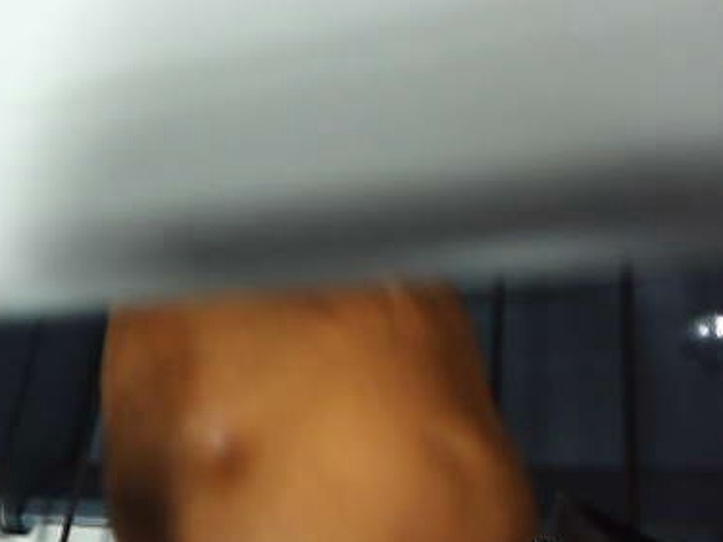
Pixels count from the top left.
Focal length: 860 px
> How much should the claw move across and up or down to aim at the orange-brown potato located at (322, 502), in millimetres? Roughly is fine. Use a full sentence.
In its own frame, the gripper should go toward the orange-brown potato located at (322, 502) by 6 mm right and 17 mm up.
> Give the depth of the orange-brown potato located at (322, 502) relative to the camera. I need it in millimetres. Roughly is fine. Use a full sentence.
Looking through the camera, the orange-brown potato located at (322, 502) is about 106 mm away.
